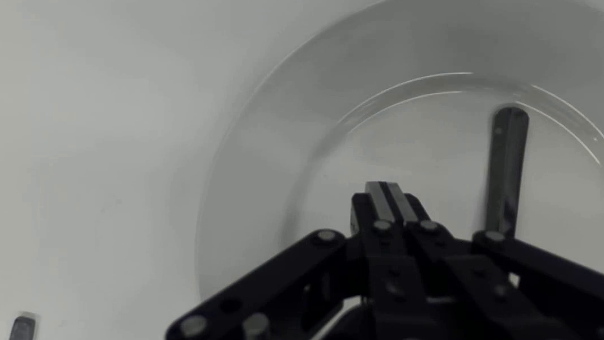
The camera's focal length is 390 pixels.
Q1. At what distance from the camera does the plate near (250, 185) appear? Reply in plain English.
A1. Around 7.4 in.

Q2. From where this photo was taken, how far away is the fork near (506, 169)? Reply in plain English.
A2. Approximately 7.6 in.

Q3. The surface at (96, 122) or the surface at (556, 37), farther from camera? Reply in plain English.
A3. I'd go with the surface at (96, 122).

Q4. What distance separates the surface at (40, 239) from the camera? Reply in plain English.
A4. I'd estimate 8.4 in.

Q5. depth from camera for the surface at (285, 17)
Reply in plain English.
A5. It's roughly 7.9 in from the lens.

Q6. From the camera's point of view, is the surface at (179, 174) more than 5 in away?
A6. Yes.

Q7. Looking at this photo, what's the depth of the surface at (24, 258)? Reply in plain English.
A7. It's roughly 8.5 in from the lens.

